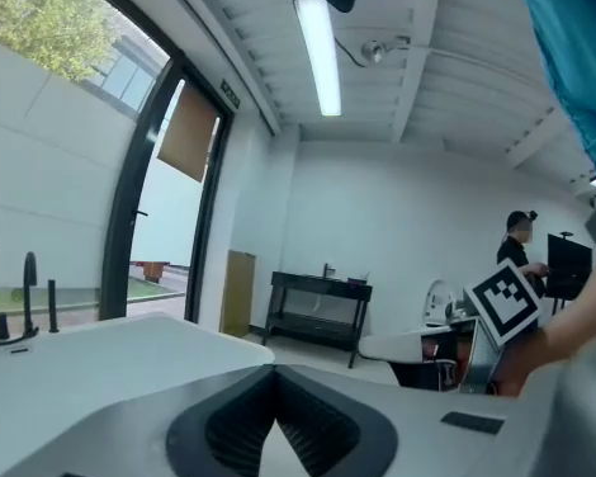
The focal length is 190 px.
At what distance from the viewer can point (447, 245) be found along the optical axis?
2.099m

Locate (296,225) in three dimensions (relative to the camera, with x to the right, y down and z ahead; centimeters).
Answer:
(-2.3, -17.7, 254.1)

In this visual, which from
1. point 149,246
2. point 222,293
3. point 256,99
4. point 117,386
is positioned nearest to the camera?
point 117,386

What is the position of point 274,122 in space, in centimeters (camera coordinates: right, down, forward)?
(-27.4, -156.0, 240.6)

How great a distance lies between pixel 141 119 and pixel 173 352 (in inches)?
63.47

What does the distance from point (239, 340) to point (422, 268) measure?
2235mm

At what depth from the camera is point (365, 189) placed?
2.432m

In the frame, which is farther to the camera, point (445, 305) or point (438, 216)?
point (438, 216)

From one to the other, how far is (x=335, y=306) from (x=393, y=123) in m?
2.435

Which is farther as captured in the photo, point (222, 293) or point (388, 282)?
point (388, 282)

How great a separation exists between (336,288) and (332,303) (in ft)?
1.824

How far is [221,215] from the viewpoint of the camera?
6.233 feet

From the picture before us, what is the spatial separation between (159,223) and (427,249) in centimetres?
283.0

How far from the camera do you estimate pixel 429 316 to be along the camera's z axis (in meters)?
1.893

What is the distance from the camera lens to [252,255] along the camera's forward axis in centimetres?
229.3

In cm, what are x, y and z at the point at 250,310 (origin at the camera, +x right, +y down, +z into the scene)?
(-59.7, 91.2, 226.6)

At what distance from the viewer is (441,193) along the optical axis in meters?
2.210

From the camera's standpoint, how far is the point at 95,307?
804mm

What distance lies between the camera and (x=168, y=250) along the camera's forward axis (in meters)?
1.443

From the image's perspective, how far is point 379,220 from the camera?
2.331m

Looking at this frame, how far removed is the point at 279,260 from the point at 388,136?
2256 mm

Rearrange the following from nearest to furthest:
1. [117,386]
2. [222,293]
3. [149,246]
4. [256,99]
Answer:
[117,386] → [149,246] → [222,293] → [256,99]
